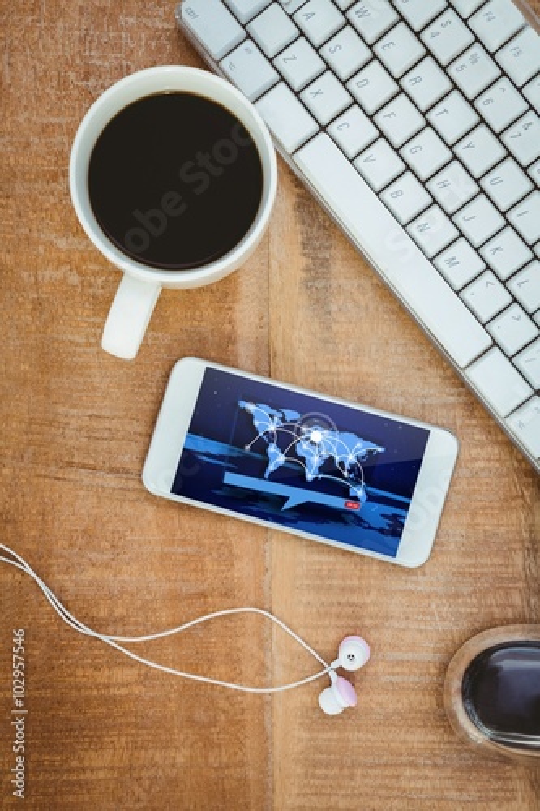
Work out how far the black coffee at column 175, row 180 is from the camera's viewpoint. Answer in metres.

The depth is 0.565 m.

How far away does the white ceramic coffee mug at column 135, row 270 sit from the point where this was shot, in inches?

21.1 in from the camera.

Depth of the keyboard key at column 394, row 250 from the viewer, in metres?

It's 0.585 m away.

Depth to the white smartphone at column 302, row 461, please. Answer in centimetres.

Roughly 61.4 cm from the viewpoint.

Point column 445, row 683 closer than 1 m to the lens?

yep

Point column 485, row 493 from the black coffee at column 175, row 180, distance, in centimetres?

Around 19.8 cm.

